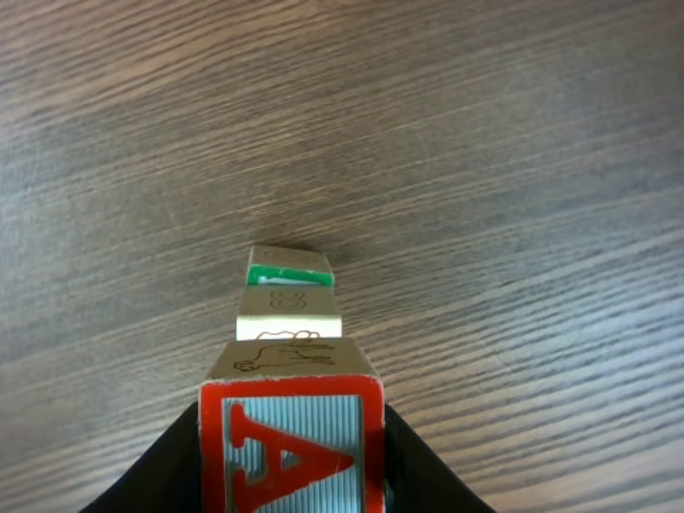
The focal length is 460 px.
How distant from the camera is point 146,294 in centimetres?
18.2

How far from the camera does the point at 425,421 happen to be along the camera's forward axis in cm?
21.7

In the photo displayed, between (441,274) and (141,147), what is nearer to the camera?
(141,147)

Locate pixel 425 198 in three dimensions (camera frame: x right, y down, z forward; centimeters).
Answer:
(3.3, -2.3, 19.0)

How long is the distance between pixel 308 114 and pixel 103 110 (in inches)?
3.02

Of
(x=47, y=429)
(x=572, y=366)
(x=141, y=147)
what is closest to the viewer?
(x=141, y=147)

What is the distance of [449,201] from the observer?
19.2 centimetres

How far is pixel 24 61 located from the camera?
0.155 m

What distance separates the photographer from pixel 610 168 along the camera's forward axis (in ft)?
0.651

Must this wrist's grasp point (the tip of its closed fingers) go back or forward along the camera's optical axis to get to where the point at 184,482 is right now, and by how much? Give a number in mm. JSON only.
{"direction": "back", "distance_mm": 27}

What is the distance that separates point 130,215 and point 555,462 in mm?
226

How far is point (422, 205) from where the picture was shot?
0.625 ft

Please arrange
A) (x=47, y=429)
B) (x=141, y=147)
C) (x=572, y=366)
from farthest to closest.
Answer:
(x=572, y=366) > (x=47, y=429) > (x=141, y=147)

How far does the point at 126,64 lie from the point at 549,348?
21.1 centimetres

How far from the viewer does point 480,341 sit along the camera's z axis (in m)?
0.210

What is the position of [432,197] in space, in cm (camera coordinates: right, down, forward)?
(3.6, -2.4, 19.0)

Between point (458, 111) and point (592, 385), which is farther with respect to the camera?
point (592, 385)

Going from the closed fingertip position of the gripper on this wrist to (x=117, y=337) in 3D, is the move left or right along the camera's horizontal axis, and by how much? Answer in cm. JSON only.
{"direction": "left", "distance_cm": 8.4}

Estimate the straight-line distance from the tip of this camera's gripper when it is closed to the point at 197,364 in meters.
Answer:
0.112

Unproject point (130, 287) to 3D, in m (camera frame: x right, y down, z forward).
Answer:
(-0.087, 0.013, 0.181)

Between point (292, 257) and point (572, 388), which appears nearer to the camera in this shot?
point (292, 257)

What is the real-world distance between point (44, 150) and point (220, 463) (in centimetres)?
14.7

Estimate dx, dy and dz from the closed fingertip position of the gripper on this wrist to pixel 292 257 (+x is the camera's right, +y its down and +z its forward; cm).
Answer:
(-0.9, -3.4, 8.1)

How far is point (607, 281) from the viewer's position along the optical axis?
0.212 m

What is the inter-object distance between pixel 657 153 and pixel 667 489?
0.554 feet

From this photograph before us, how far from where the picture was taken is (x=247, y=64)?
167 mm

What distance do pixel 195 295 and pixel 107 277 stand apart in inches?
1.43
